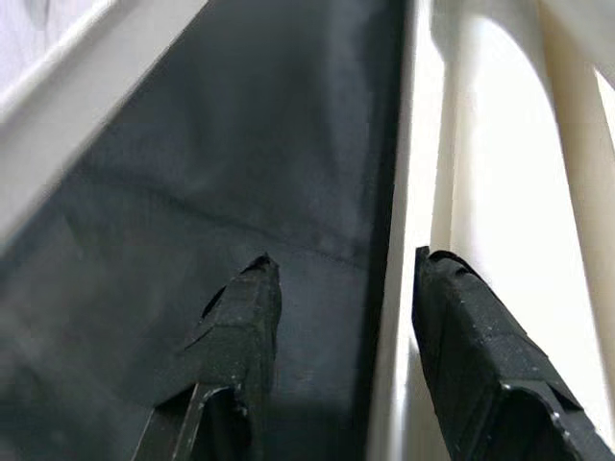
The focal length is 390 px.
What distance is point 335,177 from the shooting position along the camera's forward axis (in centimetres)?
15.3

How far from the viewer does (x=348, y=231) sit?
14.2cm

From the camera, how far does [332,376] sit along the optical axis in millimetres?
115

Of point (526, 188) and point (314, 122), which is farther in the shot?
point (314, 122)

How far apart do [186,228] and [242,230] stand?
1.9 centimetres

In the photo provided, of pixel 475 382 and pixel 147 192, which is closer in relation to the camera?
pixel 475 382

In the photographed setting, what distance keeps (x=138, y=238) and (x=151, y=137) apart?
42 mm

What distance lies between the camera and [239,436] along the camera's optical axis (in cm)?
6.4

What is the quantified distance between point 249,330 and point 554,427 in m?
0.049

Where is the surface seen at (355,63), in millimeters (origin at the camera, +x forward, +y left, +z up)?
(184, -21, 77)

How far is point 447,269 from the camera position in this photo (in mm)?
84

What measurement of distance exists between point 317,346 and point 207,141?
89mm

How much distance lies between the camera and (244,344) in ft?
0.222

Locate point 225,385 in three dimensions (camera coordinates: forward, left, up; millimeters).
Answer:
(61, 13, -25)

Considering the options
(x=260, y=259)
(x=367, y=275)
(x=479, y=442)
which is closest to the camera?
(x=479, y=442)

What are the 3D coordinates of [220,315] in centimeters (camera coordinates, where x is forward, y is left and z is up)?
(7.4, 1.7, -1.7)

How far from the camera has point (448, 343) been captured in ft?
0.248

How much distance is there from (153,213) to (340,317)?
0.074 meters

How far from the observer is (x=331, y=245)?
0.139 meters

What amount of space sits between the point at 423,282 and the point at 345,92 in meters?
0.113

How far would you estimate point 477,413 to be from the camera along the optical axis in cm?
6.5

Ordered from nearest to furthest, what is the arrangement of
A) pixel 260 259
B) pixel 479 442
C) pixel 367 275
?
1. pixel 479 442
2. pixel 260 259
3. pixel 367 275

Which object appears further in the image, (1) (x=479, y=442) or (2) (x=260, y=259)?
(2) (x=260, y=259)
